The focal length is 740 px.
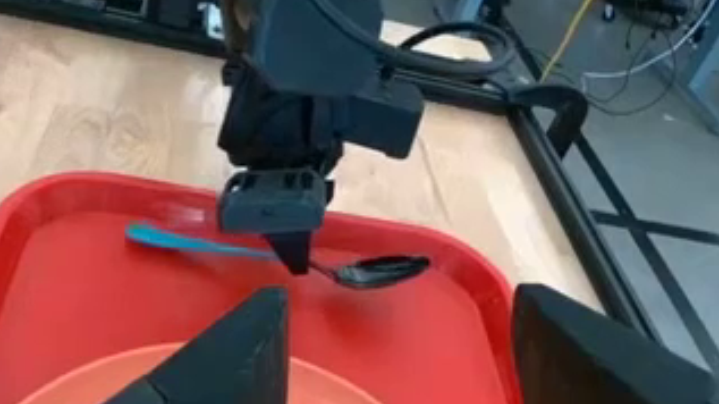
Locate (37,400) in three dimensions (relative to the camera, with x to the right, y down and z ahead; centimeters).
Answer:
(-15.4, 9.5, 34.3)

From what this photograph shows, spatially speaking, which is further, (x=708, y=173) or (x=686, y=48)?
(x=686, y=48)

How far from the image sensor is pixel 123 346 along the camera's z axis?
41.7 cm

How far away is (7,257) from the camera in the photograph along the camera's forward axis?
42.6 cm

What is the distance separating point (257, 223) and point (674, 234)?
239.5cm

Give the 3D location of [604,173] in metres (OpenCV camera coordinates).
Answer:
(0.895, -0.105, 2.726)

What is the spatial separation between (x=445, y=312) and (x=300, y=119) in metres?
0.194

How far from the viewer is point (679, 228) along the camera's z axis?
2570 millimetres

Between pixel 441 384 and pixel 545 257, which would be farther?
pixel 545 257

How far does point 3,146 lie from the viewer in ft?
1.700

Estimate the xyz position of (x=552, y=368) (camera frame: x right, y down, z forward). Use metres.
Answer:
(0.023, 0.020, 0.090)

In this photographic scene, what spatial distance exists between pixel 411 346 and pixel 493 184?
0.790ft

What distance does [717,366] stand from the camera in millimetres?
2019

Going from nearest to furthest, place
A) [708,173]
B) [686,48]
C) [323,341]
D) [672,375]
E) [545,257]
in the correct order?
[672,375], [323,341], [545,257], [708,173], [686,48]

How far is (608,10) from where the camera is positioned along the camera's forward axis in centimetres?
408.1

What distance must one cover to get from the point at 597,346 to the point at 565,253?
56.5cm

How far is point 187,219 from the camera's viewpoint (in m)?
0.517

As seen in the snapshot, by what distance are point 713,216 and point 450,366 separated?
99.76 inches

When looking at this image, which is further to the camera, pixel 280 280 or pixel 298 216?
pixel 280 280

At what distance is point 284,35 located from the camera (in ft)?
1.076

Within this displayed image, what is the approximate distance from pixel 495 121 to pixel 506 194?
0.440 feet

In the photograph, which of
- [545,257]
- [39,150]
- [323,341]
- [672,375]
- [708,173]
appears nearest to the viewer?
[672,375]

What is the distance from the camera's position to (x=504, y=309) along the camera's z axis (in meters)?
0.523
